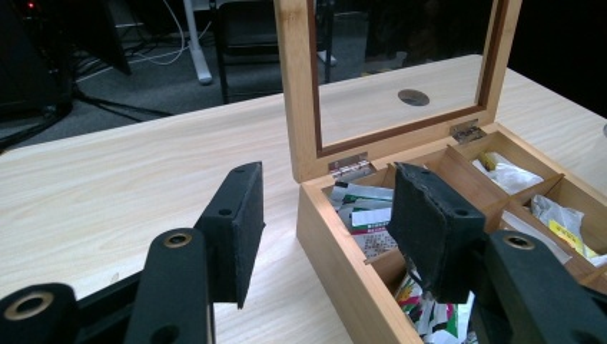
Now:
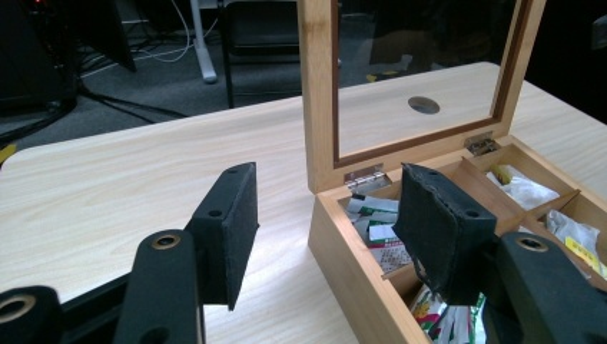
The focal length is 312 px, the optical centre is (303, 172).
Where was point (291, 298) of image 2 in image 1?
[279, 288]
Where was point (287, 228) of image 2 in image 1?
[275, 220]
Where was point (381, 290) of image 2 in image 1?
[364, 275]
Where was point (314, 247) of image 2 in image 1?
[301, 237]
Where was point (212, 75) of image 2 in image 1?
[207, 76]
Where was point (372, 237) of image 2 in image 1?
[355, 223]
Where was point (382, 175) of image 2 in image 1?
[367, 164]
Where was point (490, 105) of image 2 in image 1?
[474, 93]
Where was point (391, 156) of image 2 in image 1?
[376, 145]
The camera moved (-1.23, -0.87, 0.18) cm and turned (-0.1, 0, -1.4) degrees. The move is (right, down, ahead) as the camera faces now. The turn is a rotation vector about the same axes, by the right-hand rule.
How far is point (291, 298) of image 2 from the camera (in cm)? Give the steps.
Same point in image 1: (279, 288)
Lens distortion: small
Without the rotation = (279, 288) rotated by (0.1, 0, 1.4) degrees = (276, 287)
Shift in x = 276 - 291 = -15 px
Pixels from centre = 276 - 303 = -27 px
Depth = (focal length * move right - pixels from centre * move ahead) / shift = (312 * (-1.23) - (-27) * 0.18) / (-15) = (-383.76 - (-4.86)) / (-15) = -378.9 / (-15) = 25.3 cm
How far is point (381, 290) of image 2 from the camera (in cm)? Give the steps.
Same point in image 1: (364, 275)
Lens distortion: small
Without the rotation = (364, 275) rotated by (0.1, 0, 1.4) degrees = (361, 276)
Shift in x = 361 - 381 = -20 px
Pixels from centre = 361 - 303 = 58 px
Depth = (focal length * move right - pixels from centre * move ahead) / shift = (312 * (-1.23) - 58 * 0.18) / (-20) = (-383.76 - 10.44) / (-20) = -394.2 / (-20) = 19.7 cm
